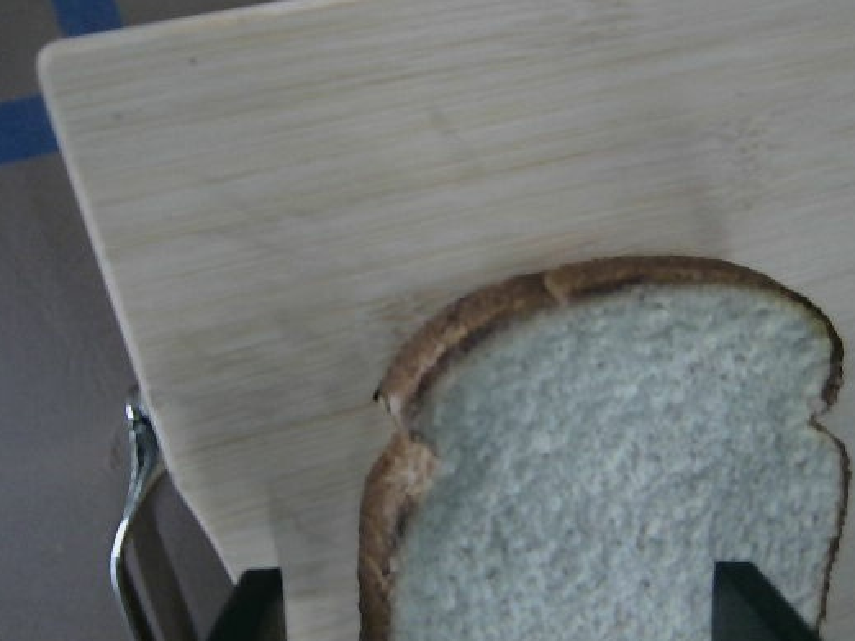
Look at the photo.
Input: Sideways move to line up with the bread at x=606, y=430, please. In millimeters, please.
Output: right by 21 mm
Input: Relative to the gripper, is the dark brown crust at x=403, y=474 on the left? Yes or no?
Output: yes
